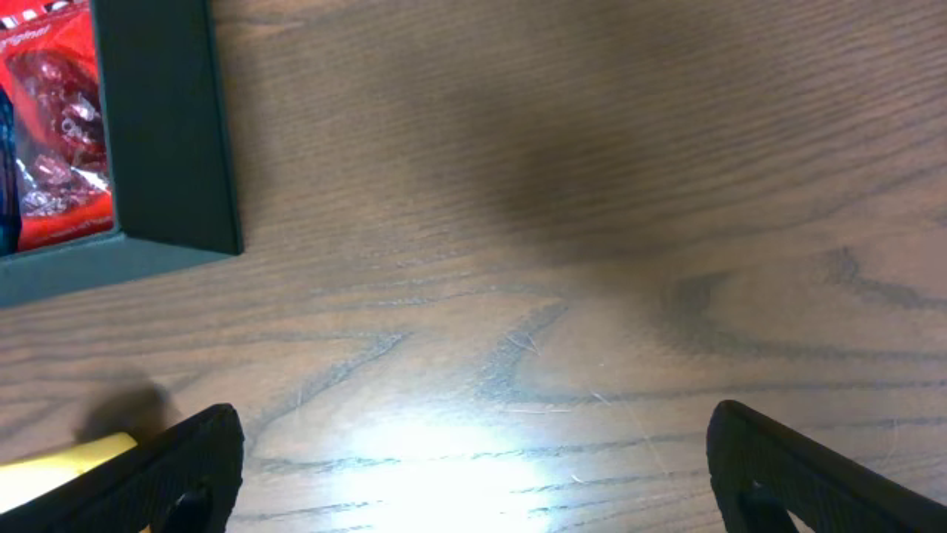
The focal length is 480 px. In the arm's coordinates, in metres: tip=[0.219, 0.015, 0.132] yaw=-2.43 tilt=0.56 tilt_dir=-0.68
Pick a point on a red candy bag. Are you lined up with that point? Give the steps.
Red candy bag: at (48, 39)
Where the gripper would land: (502, 371)
Gap right in the picture ≈ -0.223 m
Gap up in the picture ≈ 0.162 m
Picture right, in the arm's axes = (cos(yaw), sin(yaw)) = (cos(-2.43), sin(-2.43)) = (-0.757, -0.653)
Picture up, in the arm's axes = (-sin(yaw), cos(yaw)) = (0.653, -0.757)
Move = gap right × picture right + gap up × picture up = -0.223 × (-0.757, -0.653) + 0.162 × (0.653, -0.757) = (0.275, 0.023) m
Goal = tip + move = (0.219, 0.015) + (0.275, 0.023) = (0.494, 0.038) m
Distance to move = √(0.275² + 0.023²) = 0.276 m
Lined up (within 0.02 m)? 0.276 ≥ 0.02, so no
